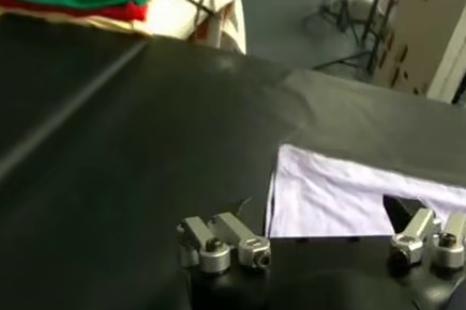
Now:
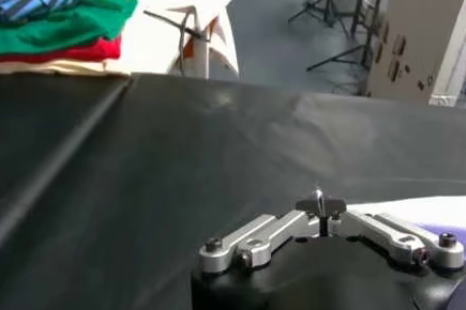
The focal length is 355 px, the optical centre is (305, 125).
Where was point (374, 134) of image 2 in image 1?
[370, 140]
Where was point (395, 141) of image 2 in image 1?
[391, 151]
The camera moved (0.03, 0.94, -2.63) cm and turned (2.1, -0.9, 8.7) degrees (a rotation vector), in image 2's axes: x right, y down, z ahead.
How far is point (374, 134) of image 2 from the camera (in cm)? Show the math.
Same point in image 1: (370, 140)
Lens distortion: small
With the camera's turn undone = (370, 140) rotated by (-2.1, 0.9, -8.7) degrees = (378, 143)
Parallax in y = 143 - 134 = 9 px, too small to triangulate
Depth: about 44.6 cm
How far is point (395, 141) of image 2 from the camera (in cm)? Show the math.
Same point in image 1: (391, 151)
Lens distortion: small
With the camera's turn undone = (391, 151) rotated by (-2.1, 0.9, -8.7) degrees = (401, 150)
Parallax in y = 150 - 141 = 9 px, too small to triangulate
Depth: about 43.9 cm
